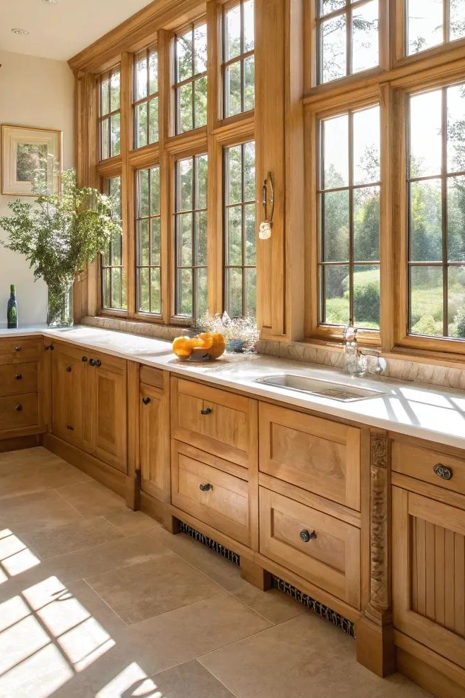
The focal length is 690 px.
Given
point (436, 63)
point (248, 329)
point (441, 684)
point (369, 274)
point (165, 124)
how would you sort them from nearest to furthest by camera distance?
point (441, 684)
point (436, 63)
point (369, 274)
point (248, 329)
point (165, 124)

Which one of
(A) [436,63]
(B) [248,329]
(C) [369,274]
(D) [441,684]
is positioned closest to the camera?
(D) [441,684]

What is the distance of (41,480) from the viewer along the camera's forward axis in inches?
180

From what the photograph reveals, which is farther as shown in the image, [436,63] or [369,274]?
[369,274]

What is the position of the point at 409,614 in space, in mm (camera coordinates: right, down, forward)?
(575, 851, 2316)

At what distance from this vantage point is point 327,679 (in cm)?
238

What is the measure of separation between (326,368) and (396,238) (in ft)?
2.38

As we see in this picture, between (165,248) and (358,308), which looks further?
(165,248)

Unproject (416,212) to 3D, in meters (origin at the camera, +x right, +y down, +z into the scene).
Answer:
(0.82, -0.61, 3.01)

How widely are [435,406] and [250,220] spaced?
206 cm

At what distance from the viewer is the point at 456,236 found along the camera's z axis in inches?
111

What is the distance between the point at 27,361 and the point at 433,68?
370 cm

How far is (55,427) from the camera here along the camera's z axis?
521 cm

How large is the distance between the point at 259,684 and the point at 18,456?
330 cm

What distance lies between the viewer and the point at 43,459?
16.8 ft

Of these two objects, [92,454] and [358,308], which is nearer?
[358,308]

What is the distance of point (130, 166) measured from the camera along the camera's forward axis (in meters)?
5.41

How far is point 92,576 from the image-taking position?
317 cm

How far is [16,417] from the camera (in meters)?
5.31

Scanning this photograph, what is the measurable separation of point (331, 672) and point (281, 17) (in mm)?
3053

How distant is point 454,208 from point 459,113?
40cm

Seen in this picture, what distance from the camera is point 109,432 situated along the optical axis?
14.2 feet

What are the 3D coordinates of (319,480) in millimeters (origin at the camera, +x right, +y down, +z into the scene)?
(324, 486, 2624)
